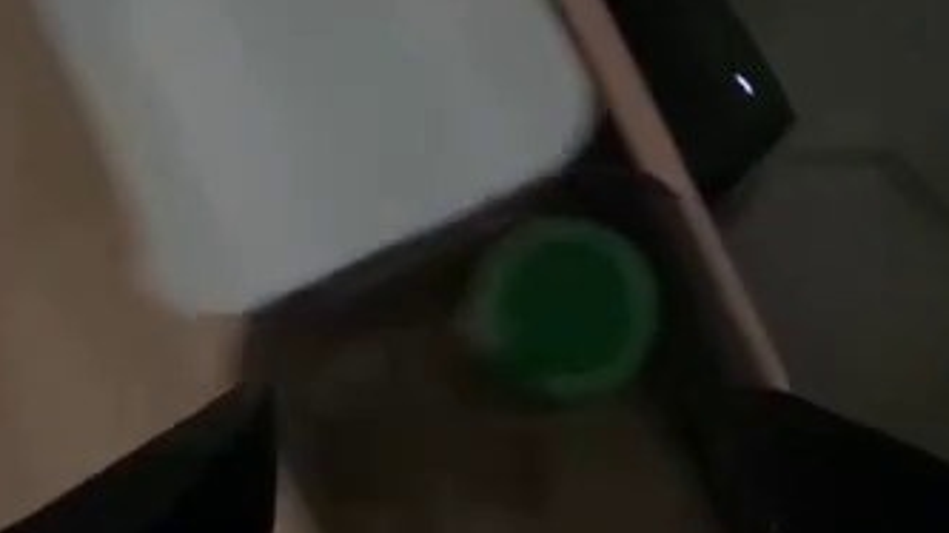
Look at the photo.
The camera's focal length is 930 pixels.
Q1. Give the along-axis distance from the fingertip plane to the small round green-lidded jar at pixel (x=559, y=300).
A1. 0.115 meters

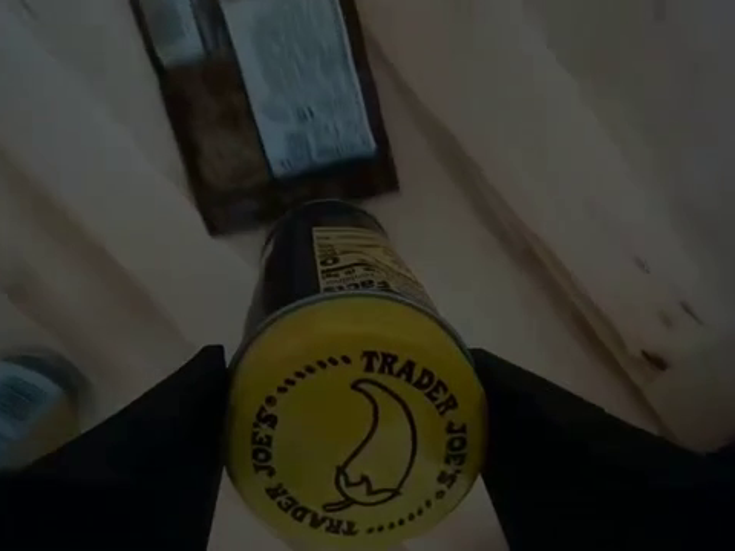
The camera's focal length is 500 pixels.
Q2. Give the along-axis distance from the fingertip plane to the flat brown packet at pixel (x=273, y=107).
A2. 0.090 meters

